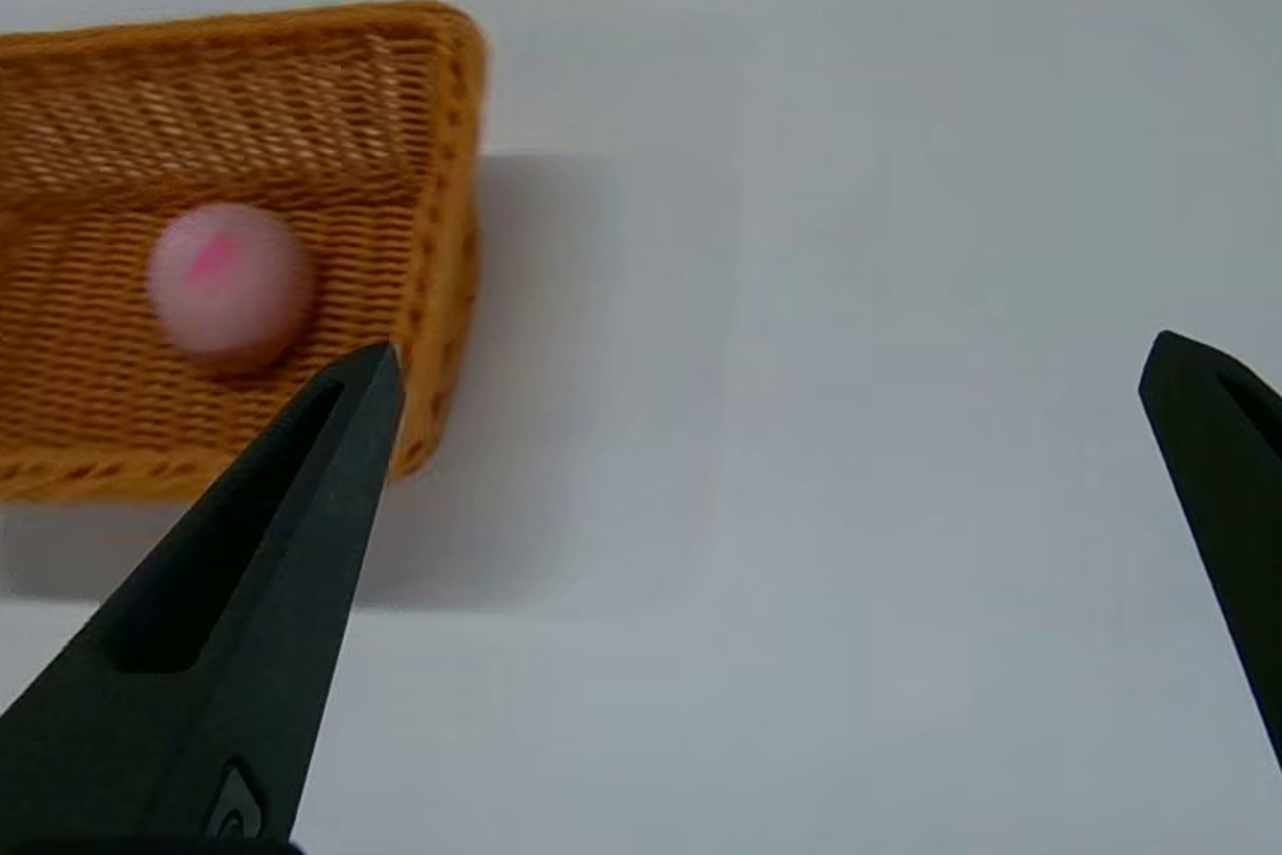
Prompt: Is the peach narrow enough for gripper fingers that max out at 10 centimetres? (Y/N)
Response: Y

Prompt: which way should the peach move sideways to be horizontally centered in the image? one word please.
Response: Right

